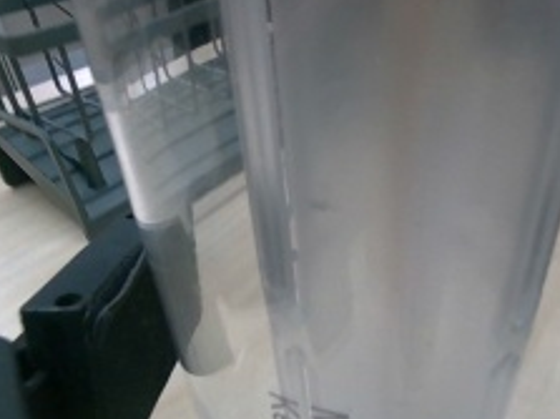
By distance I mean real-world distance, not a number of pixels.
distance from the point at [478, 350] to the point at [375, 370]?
0.013 metres

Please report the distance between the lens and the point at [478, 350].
0.066 metres

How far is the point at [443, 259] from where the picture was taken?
0.060 metres

